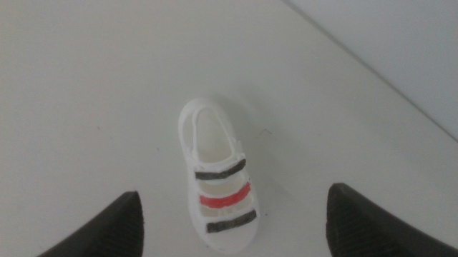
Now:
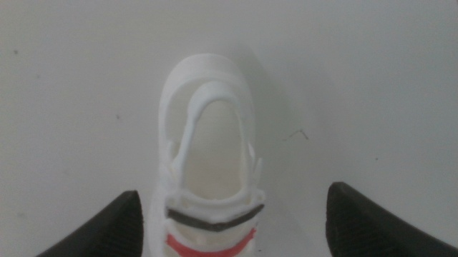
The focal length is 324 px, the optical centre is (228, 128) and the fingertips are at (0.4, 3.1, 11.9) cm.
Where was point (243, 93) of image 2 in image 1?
[220, 112]
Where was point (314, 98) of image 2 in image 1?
[266, 108]
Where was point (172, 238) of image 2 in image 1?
[202, 197]
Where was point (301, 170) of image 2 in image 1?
[274, 153]
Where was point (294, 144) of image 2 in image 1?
[264, 138]
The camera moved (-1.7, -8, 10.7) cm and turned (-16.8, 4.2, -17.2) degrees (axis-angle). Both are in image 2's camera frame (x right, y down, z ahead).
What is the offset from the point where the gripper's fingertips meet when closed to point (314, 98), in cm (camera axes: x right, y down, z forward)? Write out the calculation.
Same point in image 1: (266, 108)
Lens distortion: small
Corrected for the turn = (266, 108) rotated by (16.8, -4.2, 17.2) degrees = (263, 19)
Disparity in y = 19 - 98 = -79 px
Pixels from centre = 19 - 128 = -109 px
Depth = (focal length * move down - pixels from centre * move ahead) / disparity = (324 * (-8) - (-109) * 10.7) / (-79) = (-2592 - (-1166.3)) / (-79) = -1425.7 / (-79) = 18.0 cm
Right of the camera = (x - centre x) * depth / focal length = (314 - 228) * 18.0 / 324 = 4.8 cm
Down from the camera = (y - centre y) * depth / focal length = (98 - 128) * 18.0 / 324 = -1.7 cm
Offset = (right, down, depth) - fingertips = (4.8, -1.7, 18.0) - (0.4, 3.1, 11.9) = (4.4, -4.8, 6.1) cm
Between the fingers? no
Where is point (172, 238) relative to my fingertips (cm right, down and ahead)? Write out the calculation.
Same point in image 1: (202, 197)
Lens distortion: small
Corrected for the turn = (202, 197) rotated by (16.8, -4.2, 17.2) degrees = (174, 88)
Disparity in y = 88 - 238 = -150 px
Pixels from centre = 88 - 128 = -40 px
Depth = (focal length * move down - pixels from centre * move ahead) / disparity = (324 * (-8) - (-40) * 10.7) / (-150) = (-2592 - (-428)) / (-150) = -2164 / (-150) = 14.4 cm
Right of the camera = (x - centre x) * depth / focal length = (172 - 228) * 14.4 / 324 = -2.5 cm
Down from the camera = (y - centre y) * depth / focal length = (238 - 128) * 14.4 / 324 = 4.9 cm
Offset = (right, down, depth) - fingertips = (-2.5, 4.9, 14.4) - (0.4, 3.1, 11.9) = (-2.9, 1.8, 2.5) cm
Between the fingers? no
